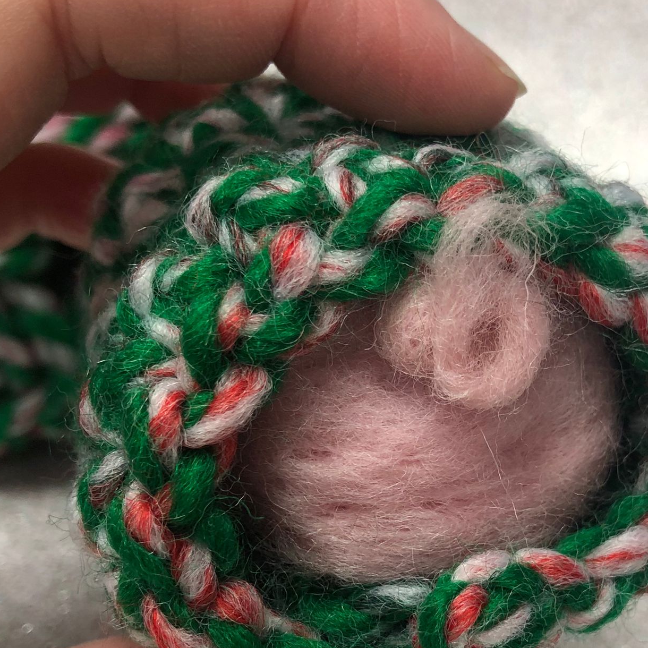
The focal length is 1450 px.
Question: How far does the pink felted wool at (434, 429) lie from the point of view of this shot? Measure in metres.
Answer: ~0.117 metres

